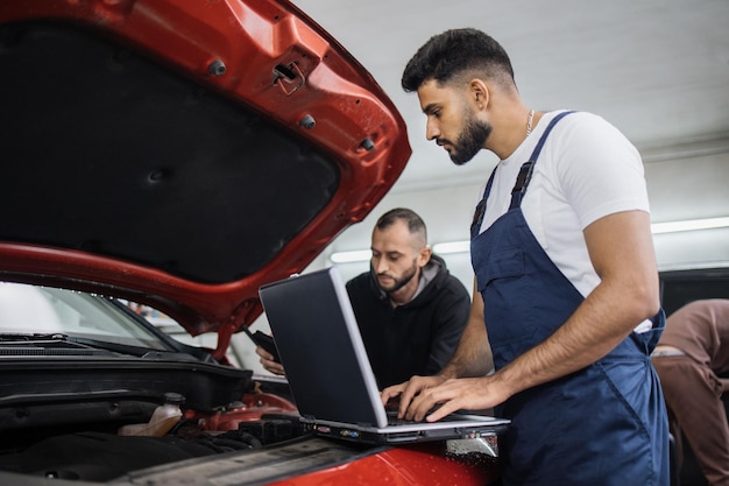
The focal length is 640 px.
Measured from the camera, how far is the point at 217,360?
7.64 ft

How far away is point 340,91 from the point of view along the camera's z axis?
146 centimetres

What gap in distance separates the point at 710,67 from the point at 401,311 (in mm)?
3459

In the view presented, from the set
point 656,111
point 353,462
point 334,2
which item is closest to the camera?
point 353,462

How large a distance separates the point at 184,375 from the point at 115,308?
533 millimetres

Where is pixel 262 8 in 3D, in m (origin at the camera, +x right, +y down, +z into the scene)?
(-0.20, -0.45, 1.24)

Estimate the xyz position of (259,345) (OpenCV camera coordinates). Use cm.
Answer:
(-37, 36, 222)

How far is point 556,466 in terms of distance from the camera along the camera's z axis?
1.26m

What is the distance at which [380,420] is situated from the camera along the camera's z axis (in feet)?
3.84

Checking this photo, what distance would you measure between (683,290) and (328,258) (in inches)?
191

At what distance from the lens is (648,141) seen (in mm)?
6359

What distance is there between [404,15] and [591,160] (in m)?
2.86

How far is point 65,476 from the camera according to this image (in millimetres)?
1026

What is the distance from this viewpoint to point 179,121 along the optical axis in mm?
1406

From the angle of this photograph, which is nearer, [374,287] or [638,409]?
[638,409]

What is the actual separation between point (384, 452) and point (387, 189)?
3.01 feet

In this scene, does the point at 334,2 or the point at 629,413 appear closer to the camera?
the point at 629,413

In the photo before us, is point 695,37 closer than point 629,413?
No

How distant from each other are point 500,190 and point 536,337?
40 centimetres

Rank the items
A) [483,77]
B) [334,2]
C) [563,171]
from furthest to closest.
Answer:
[334,2]
[483,77]
[563,171]

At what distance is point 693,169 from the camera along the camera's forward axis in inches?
251

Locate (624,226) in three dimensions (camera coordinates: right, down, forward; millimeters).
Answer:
(497, -31, 1223)

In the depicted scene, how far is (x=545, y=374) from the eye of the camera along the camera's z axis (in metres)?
1.25
